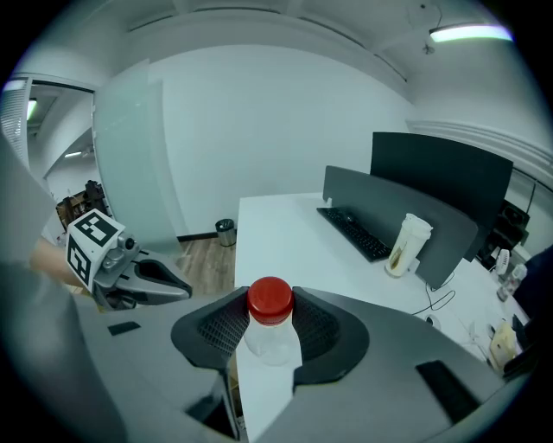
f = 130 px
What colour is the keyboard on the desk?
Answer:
Black
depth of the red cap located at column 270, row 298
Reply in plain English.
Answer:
I'd estimate 9.5 cm.
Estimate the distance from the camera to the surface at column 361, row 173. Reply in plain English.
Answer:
Its depth is about 53.0 cm.
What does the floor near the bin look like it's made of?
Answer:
Wood or wood-look planks
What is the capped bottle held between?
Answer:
The gripper's two fingers
